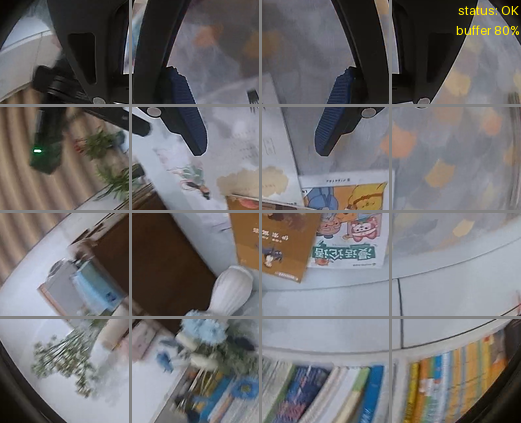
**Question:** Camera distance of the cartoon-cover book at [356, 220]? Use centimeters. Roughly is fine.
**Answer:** 31 centimetres

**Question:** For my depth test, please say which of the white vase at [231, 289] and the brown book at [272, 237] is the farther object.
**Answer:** the white vase

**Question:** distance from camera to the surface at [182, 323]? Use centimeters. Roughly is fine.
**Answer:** 37 centimetres

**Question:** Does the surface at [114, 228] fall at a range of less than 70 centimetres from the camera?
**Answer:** yes

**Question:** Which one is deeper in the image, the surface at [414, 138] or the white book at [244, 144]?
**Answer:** the white book at [244, 144]

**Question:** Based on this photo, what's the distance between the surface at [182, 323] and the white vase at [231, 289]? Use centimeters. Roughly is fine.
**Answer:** 14 centimetres

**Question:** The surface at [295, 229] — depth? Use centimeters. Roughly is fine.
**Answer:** 35 centimetres

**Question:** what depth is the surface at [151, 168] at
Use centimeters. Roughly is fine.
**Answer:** 42 centimetres

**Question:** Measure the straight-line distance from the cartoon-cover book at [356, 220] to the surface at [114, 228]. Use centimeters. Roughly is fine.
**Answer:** 49 centimetres

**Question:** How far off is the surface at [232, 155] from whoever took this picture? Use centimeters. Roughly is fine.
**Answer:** 32 centimetres

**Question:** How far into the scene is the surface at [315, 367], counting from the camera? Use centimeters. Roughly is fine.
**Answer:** 33 centimetres

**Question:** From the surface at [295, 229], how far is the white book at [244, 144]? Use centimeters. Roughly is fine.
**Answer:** 17 centimetres

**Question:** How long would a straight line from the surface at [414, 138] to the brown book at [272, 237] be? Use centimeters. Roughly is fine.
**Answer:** 30 centimetres

